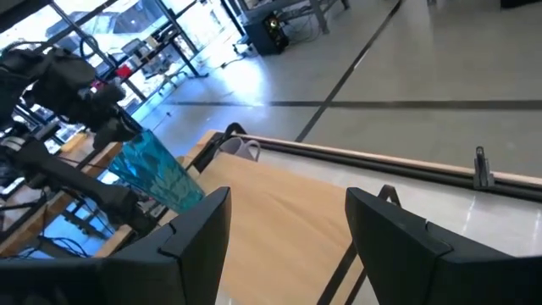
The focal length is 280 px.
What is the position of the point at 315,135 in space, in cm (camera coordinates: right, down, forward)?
(36.9, -13.3, 224.2)

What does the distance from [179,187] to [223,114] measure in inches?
119.04

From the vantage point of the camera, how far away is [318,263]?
319 mm

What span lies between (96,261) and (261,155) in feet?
2.505

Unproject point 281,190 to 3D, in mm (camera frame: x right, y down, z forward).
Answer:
(18, 60, 436)

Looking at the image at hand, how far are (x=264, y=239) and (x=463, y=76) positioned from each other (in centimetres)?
210.5

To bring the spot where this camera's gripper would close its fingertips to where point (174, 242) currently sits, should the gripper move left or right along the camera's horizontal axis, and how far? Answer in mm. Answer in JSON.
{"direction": "left", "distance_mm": 32}

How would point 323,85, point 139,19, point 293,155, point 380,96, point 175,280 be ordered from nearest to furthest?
point 175,280 < point 293,155 < point 380,96 < point 323,85 < point 139,19

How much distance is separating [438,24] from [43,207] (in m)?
3.271

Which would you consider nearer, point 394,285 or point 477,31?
point 394,285

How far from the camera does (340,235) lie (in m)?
0.330

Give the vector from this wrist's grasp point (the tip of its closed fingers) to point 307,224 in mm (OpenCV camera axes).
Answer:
(39, 77, 255)

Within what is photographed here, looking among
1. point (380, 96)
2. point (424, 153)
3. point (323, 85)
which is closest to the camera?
point (424, 153)

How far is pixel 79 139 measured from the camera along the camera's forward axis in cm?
212.5

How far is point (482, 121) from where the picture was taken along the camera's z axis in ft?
5.098

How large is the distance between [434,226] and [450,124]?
190.4 centimetres

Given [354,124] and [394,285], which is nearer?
[394,285]

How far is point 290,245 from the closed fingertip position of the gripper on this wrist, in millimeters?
267

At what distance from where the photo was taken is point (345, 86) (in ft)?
8.301

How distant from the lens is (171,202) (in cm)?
48.7

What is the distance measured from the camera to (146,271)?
4.3 centimetres

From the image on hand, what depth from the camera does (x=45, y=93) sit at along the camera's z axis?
485mm

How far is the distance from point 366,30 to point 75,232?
11.404 feet

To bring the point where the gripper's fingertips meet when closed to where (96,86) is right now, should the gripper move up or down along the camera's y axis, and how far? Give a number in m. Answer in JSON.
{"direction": "up", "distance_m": 0.150}

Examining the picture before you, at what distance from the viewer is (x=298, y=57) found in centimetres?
353.4

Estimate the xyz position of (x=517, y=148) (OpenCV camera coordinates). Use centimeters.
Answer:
(122.1, -1.8, 134.6)

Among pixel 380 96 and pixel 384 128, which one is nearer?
pixel 384 128
